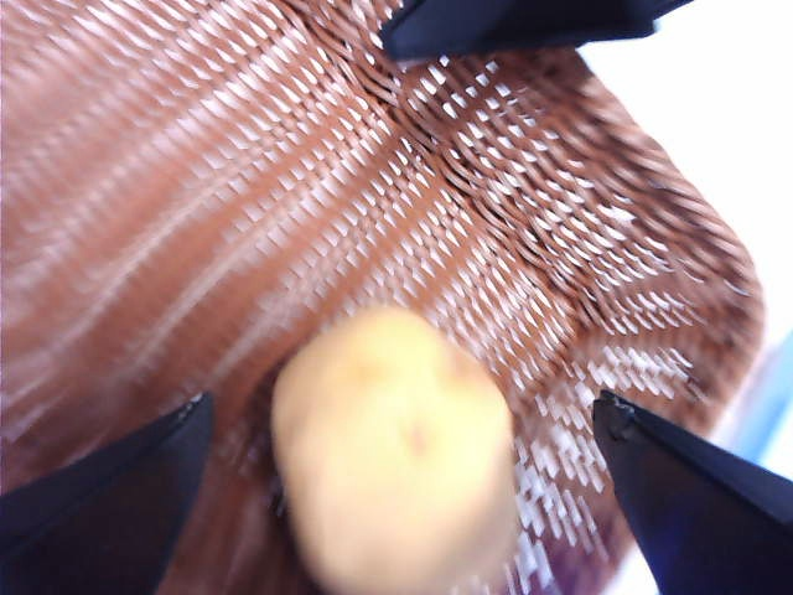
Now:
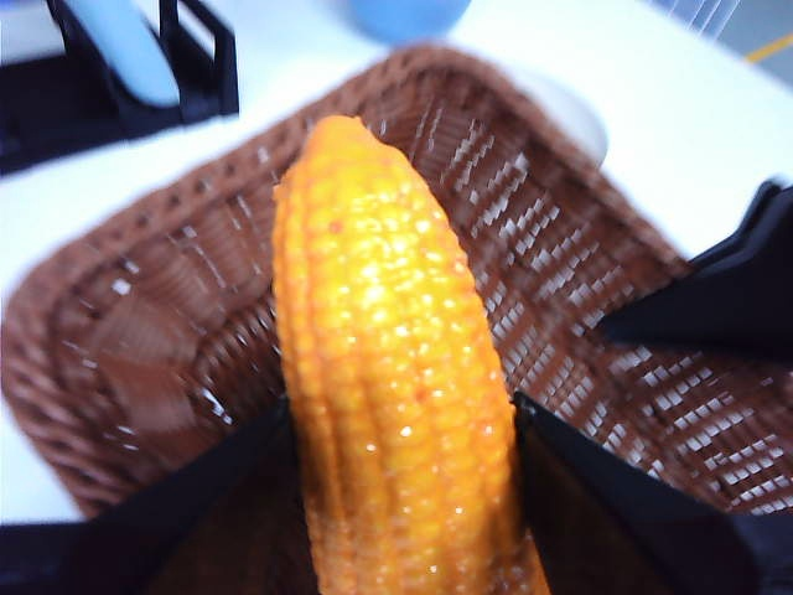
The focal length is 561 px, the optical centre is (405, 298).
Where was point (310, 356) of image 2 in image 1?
moved
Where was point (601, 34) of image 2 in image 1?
out of view
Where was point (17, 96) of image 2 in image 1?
out of view
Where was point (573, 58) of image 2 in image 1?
out of view
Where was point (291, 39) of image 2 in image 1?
out of view
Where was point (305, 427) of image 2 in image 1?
moved
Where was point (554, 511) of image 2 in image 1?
on the gripper
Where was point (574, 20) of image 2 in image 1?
out of view
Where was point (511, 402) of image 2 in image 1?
moved
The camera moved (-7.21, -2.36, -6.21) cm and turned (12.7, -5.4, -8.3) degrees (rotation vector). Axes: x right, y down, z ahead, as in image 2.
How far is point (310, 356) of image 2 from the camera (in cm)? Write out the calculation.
Match in image 1: it moved, so can't triangulate
Estimated depth ≈ 11.3 cm
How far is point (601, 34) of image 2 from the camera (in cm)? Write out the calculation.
Match in image 1: out of view, so can't triangulate
Estimated depth ≈ 72.8 cm
